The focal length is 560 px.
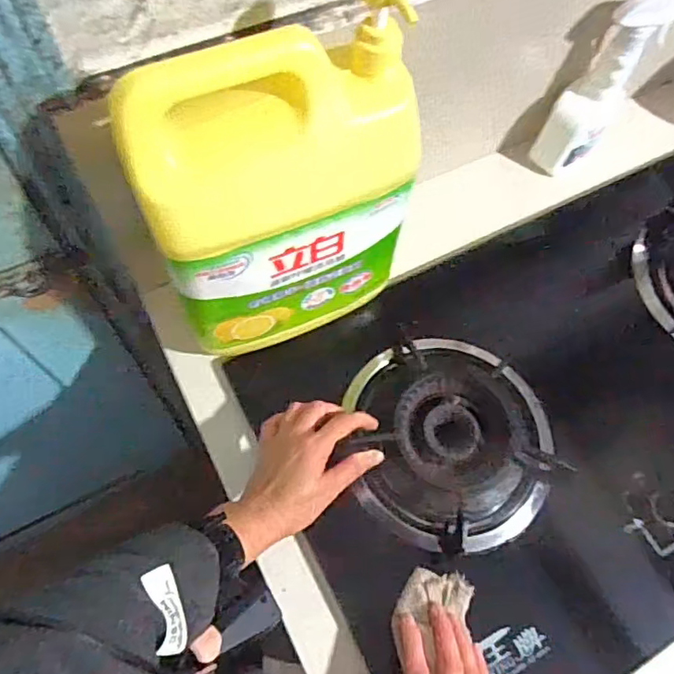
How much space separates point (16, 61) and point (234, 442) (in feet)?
1.26

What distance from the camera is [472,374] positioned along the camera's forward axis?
59.5 centimetres

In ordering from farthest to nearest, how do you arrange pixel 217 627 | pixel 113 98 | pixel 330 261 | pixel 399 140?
pixel 330 261
pixel 399 140
pixel 217 627
pixel 113 98

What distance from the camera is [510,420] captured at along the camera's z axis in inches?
22.95

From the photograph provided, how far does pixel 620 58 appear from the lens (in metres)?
0.69

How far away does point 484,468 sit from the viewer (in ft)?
1.84

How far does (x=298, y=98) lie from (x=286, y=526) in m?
0.33

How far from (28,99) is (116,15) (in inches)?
3.63

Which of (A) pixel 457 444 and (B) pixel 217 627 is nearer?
(B) pixel 217 627

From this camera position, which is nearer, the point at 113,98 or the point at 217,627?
the point at 113,98

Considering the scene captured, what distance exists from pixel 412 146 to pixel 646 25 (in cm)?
43.0

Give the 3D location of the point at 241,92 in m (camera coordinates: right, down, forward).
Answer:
(-0.066, -0.169, 0.386)

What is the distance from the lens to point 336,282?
0.54 metres

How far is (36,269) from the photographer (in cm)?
58.3

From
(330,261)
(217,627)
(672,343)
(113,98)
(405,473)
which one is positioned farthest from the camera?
(672,343)

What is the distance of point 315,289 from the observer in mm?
540

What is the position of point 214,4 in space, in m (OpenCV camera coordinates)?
(-0.096, -0.261, 0.437)

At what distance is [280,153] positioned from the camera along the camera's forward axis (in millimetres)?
416

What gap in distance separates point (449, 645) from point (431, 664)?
0.02 m

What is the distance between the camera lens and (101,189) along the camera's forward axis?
50.9 centimetres

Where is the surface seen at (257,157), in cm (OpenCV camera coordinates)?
(-5.9, -13.2, 41.1)

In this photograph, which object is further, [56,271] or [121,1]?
[56,271]
